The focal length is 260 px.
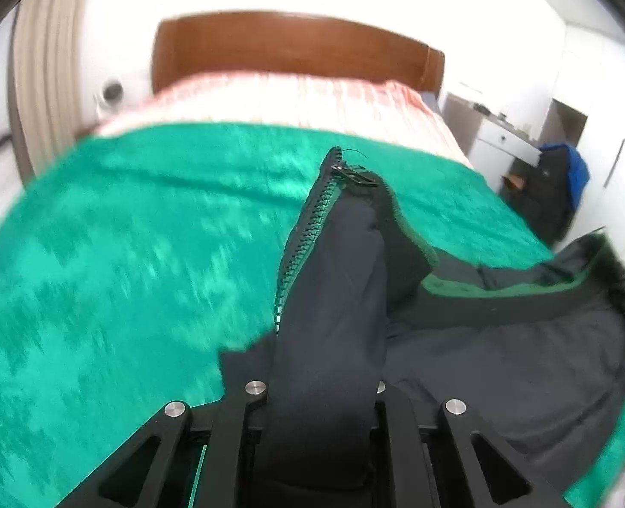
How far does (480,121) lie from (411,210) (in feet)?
4.581

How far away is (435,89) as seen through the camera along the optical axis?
1.499 metres

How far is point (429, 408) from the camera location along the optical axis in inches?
2.77

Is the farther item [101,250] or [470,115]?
[470,115]

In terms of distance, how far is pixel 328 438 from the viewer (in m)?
0.063

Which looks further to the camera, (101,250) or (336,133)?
(336,133)

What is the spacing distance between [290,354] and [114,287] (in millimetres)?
334

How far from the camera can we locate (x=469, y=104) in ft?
5.015

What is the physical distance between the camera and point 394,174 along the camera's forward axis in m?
0.755

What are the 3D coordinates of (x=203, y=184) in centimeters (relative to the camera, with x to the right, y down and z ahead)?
(-22.1, -14.4, 49.1)

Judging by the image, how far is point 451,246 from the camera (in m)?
0.519

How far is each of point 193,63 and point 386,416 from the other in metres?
1.970

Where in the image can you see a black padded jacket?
[507,362]

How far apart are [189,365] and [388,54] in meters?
1.950

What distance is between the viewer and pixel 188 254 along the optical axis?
356 millimetres

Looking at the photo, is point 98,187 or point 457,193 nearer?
point 98,187

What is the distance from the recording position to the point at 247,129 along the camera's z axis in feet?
2.687

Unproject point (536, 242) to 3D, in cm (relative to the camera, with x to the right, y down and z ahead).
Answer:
(76.6, -5.3, 65.3)
